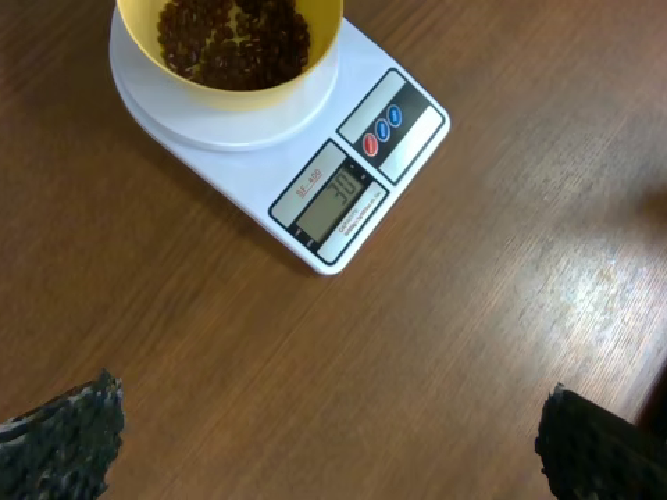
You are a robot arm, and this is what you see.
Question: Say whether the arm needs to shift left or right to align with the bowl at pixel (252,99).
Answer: Left.

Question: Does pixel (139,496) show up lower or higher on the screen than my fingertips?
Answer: Lower.

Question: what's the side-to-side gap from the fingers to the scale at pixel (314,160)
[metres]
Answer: 0.015 m to the left.

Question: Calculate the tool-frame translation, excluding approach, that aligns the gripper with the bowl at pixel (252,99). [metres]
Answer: 0.046 m to the left, then 0.038 m up.

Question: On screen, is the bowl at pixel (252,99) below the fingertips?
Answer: No.

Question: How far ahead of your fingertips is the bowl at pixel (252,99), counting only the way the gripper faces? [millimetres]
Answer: Around 183 mm.

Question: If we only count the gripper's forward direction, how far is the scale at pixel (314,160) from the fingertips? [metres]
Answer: Around 0.224 m.

